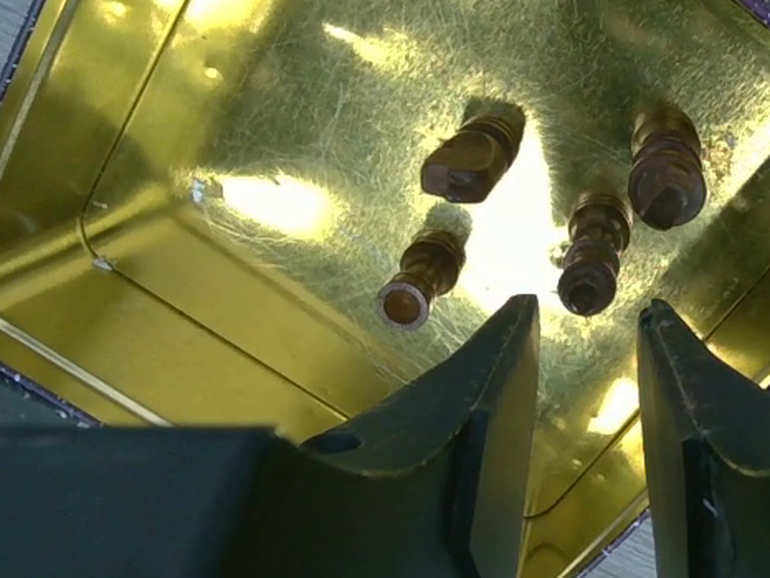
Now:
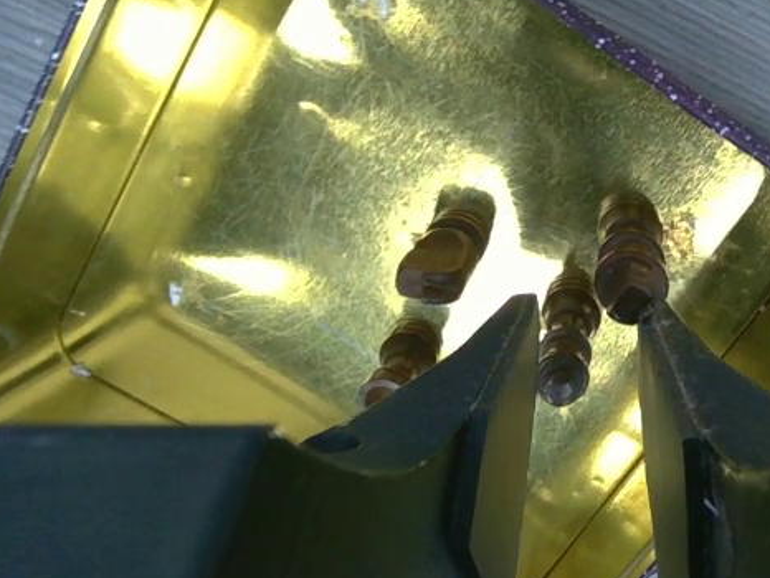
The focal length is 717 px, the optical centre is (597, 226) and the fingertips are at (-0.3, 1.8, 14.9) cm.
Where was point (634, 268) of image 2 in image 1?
[671, 170]
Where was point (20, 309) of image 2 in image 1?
[42, 194]
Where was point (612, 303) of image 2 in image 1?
[646, 205]
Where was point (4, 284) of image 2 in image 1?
[24, 165]
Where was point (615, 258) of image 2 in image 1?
[652, 162]
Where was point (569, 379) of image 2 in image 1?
[595, 286]
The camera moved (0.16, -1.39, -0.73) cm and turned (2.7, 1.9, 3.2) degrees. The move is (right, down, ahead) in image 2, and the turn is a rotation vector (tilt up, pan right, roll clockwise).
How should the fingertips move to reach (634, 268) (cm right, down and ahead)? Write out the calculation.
Match in image 1: (671, 170)
Lens distortion: small
With the camera's turn undone = (671, 170) rotated by (-2.7, -1.9, -3.2) degrees = (645, 201)
Parallax in y = 201 - 268 = -67 px
Pixels from centre = 201 - 226 = -25 px
Depth = (focal length × move down - pixels from centre × move ahead) / parallax = (717 × (-1.39) - (-25) × (-0.73)) / (-67) = (-996.63 - 18.25) / (-67) = -1014.88 / (-67) = 15.1 cm
Right of the camera = (x - centre x) × depth / focal length = (634 - 597) × 15.1 / 717 = 0.8 cm
Down from the camera = (y - centre y) × depth / focal length = (268 - 226) × 15.1 / 717 = 0.9 cm
Offset = (right, down, depth) - fingertips = (0.8, 0.9, 15.1) - (-0.3, 1.8, 14.9) = (1.1, -0.9, 0.2) cm
Between the fingers? maybe
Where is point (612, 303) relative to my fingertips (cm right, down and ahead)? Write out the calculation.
Match in image 1: (646, 205)
Lens distortion: small
With the camera's turn undone = (646, 205) rotated by (-2.7, -1.9, -3.2) degrees = (622, 237)
Parallax in y = 237 - 303 = -66 px
Pixels from centre = 237 - 226 = 11 px
Depth = (focal length × move down - pixels from centre × move ahead) / parallax = (717 × (-1.39) - 11 × (-0.73)) / (-66) = (-996.63 - (-8.03)) / (-66) = -988.6 / (-66) = 15.0 cm
Right of the camera = (x - centre x) × depth / focal length = (612 - 597) × 15.0 / 717 = 0.3 cm
Down from the camera = (y - centre y) × depth / focal length = (303 - 226) × 15.0 / 717 = 1.6 cm
Offset = (right, down, depth) - fingertips = (0.3, 1.6, 15.0) - (-0.3, 1.8, 14.9) = (0.6, -0.2, 0.1) cm
Between the fingers? yes
